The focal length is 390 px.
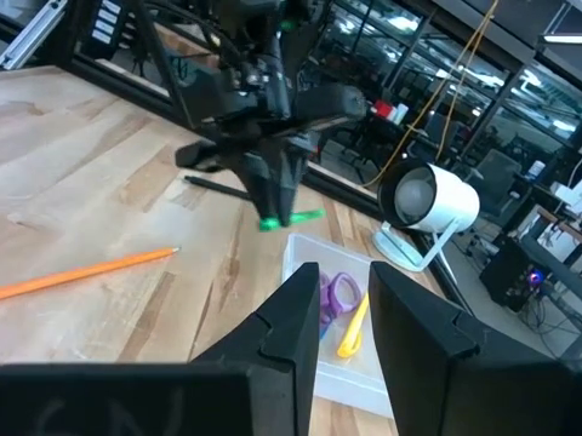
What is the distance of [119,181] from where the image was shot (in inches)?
18.45

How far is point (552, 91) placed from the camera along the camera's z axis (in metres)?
4.146

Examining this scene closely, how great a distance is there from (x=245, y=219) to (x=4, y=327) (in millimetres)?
312

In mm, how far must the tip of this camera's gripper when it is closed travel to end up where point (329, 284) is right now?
361

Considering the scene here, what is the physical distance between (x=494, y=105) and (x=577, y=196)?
1.466m

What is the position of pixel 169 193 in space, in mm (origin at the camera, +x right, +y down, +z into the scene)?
(-150, -31, 498)

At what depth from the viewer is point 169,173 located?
0.546 m

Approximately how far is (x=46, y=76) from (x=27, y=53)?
40mm

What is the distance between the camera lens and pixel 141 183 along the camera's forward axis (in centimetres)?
48.7

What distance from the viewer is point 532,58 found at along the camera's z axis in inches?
161.53

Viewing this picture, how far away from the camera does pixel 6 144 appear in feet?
1.399

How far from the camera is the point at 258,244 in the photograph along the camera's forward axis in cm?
48.9

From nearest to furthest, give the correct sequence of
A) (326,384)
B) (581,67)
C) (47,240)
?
1. (326,384)
2. (47,240)
3. (581,67)

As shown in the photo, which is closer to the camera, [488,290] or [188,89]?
[188,89]

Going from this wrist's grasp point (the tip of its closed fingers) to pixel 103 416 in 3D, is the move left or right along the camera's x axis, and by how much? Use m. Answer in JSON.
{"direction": "left", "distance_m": 0.034}

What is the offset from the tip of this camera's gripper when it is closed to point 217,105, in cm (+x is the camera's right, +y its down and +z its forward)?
(-7.4, -10.5, 20.1)

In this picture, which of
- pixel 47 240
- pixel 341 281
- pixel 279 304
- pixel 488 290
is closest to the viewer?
pixel 279 304

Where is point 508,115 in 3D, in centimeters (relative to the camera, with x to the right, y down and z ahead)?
(243.0, -114.4, 421.2)

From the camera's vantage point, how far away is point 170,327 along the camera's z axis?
0.308 metres

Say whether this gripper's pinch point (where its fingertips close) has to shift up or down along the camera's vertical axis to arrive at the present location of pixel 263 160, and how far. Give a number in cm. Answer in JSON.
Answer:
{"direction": "up", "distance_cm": 7.0}

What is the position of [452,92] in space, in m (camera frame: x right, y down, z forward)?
(1.791, -1.388, 4.221)

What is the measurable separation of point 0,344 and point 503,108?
192.48 inches

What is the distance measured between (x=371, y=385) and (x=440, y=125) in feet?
14.548

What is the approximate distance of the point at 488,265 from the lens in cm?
345.9

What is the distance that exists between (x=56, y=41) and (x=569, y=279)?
3.416m

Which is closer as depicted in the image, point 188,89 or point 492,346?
point 492,346
